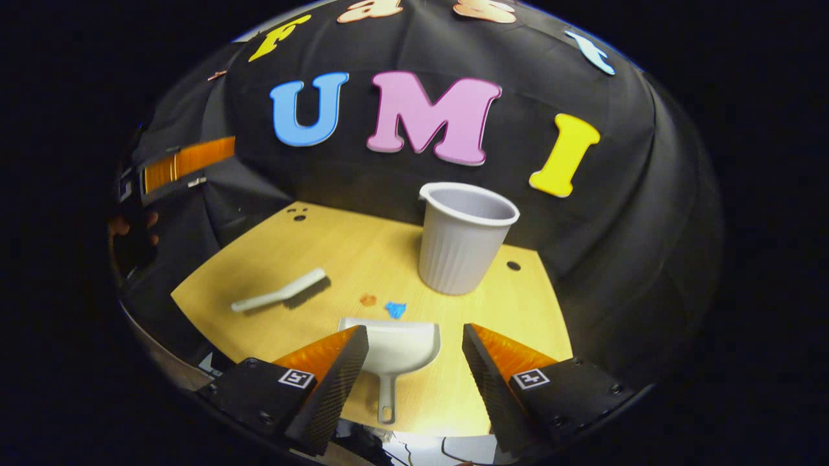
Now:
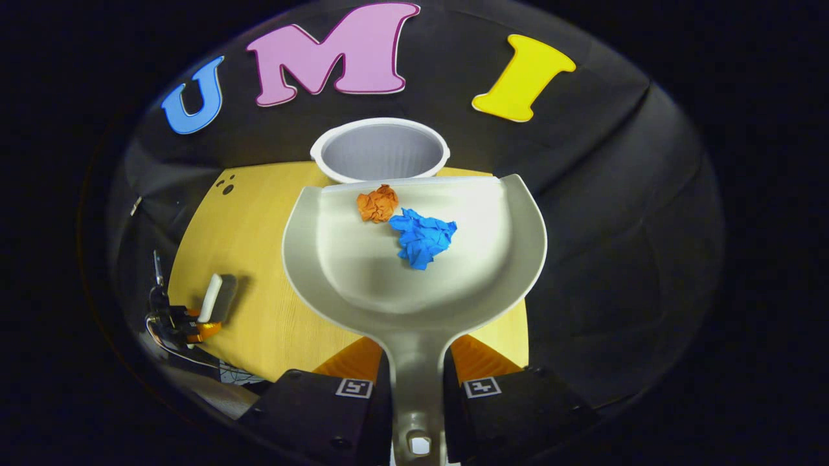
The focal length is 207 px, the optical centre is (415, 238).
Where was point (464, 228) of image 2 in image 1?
out of view
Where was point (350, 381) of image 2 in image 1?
on the gripper
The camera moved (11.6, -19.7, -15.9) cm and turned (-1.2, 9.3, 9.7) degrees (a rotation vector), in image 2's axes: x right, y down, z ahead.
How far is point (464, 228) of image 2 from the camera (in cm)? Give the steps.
Match in image 1: out of view, so can't triangulate
Estimated depth ~ 17.4 cm
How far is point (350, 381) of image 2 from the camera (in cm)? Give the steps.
Match in image 1: it moves with the camera, so can't triangulate
Estimated depth ~ 6.6 cm
